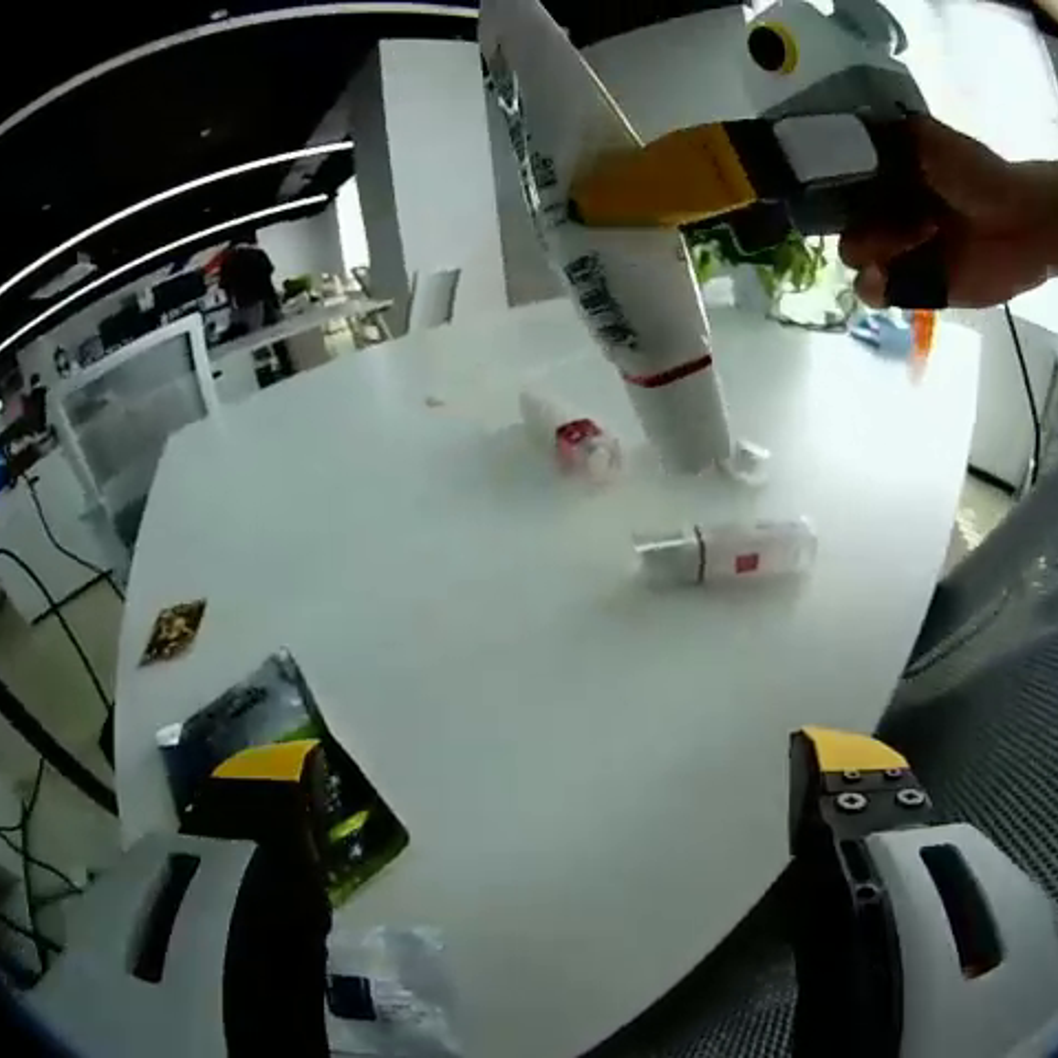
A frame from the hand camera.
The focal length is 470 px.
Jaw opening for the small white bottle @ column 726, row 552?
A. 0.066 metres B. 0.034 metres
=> B
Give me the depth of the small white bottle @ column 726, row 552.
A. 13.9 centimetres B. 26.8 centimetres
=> B
